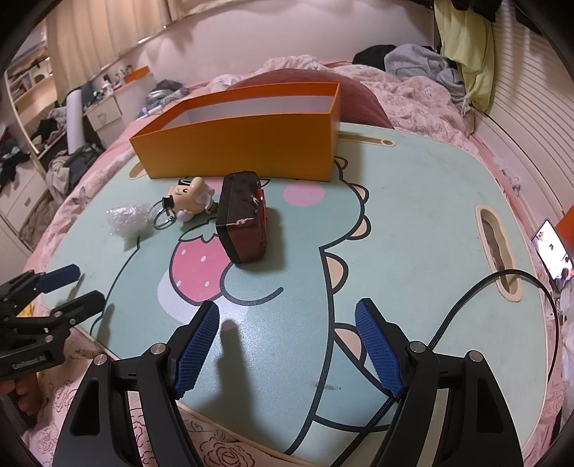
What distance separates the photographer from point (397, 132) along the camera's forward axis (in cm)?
25.5

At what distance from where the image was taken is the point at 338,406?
0.088 meters

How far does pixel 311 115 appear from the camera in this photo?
0.476 ft

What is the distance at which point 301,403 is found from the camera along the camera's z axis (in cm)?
9.2

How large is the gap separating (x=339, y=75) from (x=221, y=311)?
0.390 meters

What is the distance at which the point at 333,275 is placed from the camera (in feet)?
0.449

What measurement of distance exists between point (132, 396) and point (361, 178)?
0.257 meters

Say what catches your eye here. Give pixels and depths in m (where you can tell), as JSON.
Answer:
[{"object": "mint lap table", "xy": [413, 216], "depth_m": 0.159}, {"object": "lit phone", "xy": [553, 248]}, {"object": "crumpled clear plastic bag", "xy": [127, 219]}, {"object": "dark red pouch", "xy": [244, 225], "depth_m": 0.123}, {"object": "black cable", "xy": [461, 303]}, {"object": "open orange box", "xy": [244, 144], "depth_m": 0.180}]

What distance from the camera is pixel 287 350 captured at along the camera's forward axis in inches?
4.37

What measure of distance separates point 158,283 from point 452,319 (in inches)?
8.15

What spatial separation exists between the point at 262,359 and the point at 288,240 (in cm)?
8.3

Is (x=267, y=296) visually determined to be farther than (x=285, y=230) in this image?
No

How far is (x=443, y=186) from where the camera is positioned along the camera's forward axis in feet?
0.583

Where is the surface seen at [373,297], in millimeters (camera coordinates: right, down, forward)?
(52, 32, 124)

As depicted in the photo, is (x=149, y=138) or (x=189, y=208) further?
(x=149, y=138)

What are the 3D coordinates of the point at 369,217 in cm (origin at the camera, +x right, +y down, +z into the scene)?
(6.5, -2.1, 16.3)

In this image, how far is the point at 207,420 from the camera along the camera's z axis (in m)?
0.087

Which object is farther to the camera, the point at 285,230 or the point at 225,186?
the point at 285,230
